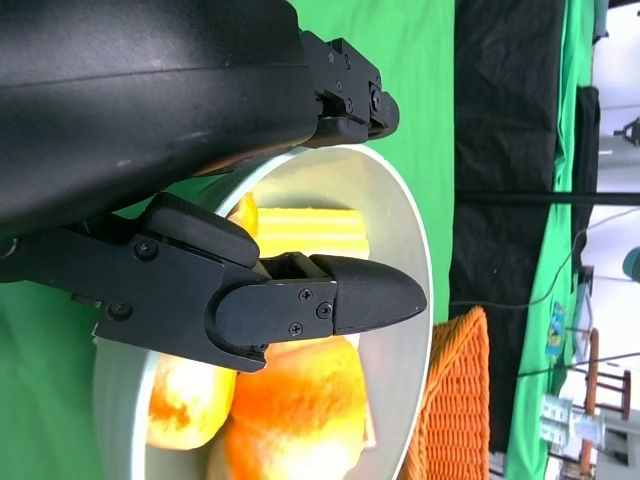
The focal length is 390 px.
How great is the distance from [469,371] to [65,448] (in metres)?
0.372

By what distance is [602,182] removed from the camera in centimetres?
171.0

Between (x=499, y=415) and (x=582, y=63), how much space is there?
0.863 m

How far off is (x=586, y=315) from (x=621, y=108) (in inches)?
34.86

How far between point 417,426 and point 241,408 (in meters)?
0.149

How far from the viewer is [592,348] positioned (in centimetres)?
105.9

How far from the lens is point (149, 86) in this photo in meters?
0.063

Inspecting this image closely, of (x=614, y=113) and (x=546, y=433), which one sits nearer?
(x=546, y=433)

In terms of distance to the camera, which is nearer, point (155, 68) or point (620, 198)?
point (155, 68)

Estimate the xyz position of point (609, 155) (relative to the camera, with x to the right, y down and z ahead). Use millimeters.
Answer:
(1035, -311, 1416)

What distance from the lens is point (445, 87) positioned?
495mm

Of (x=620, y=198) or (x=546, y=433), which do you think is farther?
(x=546, y=433)

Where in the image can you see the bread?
(289, 410)

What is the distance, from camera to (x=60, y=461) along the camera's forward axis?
16.8 cm

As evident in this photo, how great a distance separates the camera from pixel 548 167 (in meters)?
0.753

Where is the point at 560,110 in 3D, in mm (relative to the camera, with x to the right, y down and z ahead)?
(454, -252, 752)

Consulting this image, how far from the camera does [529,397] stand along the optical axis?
2.815ft

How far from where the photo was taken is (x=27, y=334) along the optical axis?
0.155 m

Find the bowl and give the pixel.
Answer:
(412, 251)
